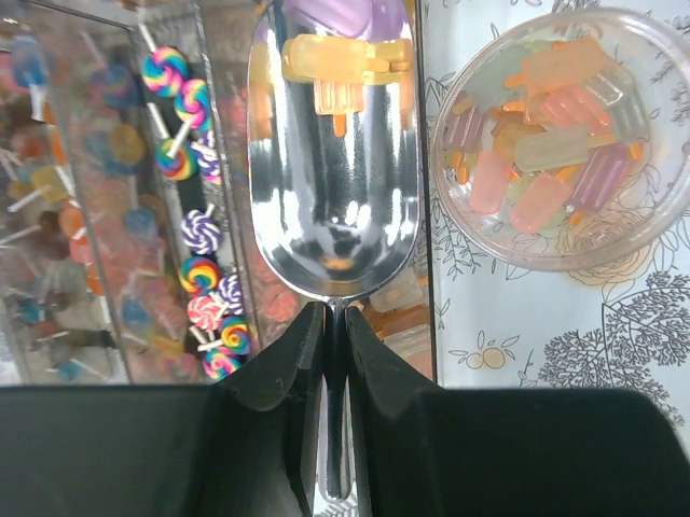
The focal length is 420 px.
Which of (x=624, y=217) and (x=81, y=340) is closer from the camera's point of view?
(x=624, y=217)

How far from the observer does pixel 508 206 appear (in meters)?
0.200

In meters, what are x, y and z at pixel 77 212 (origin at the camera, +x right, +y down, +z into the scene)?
(-0.158, -0.030, 0.256)

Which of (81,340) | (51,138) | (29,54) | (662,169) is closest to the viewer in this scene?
(662,169)

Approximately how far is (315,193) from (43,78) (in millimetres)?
197

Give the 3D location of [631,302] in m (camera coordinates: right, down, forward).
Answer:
(0.140, 0.019, 0.198)

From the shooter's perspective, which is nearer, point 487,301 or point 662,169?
point 662,169

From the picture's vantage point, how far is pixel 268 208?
144mm

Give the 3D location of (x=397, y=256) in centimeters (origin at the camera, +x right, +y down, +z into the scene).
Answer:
(2.0, -0.2, 13.9)

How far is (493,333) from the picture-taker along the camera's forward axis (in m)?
0.222

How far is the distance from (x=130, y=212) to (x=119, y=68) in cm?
7.8

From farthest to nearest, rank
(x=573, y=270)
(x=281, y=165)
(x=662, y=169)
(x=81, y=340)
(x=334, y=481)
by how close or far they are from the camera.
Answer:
(x=81, y=340) > (x=573, y=270) > (x=662, y=169) > (x=281, y=165) > (x=334, y=481)

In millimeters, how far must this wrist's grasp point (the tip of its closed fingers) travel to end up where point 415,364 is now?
107

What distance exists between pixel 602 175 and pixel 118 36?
0.251 m

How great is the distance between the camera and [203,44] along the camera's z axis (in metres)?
0.218

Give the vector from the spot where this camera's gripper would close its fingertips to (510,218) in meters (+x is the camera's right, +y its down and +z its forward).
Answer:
(0.084, -0.039, 0.052)

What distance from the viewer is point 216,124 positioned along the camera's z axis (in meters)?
0.221

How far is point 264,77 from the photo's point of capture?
139mm

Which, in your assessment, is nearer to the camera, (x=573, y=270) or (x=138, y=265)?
(x=573, y=270)

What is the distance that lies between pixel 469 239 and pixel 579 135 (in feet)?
0.214

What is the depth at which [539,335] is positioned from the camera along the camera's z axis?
21.5cm

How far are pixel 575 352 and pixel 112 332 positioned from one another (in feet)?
0.956

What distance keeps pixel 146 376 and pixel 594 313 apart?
0.889 feet

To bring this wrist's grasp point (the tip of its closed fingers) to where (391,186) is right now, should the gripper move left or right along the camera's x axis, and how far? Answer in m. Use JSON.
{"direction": "right", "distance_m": 0.019}

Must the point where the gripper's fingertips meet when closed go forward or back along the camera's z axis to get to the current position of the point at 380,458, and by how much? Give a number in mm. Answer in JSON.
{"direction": "back", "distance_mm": 95}

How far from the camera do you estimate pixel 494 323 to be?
0.220m

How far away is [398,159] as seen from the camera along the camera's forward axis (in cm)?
13.7
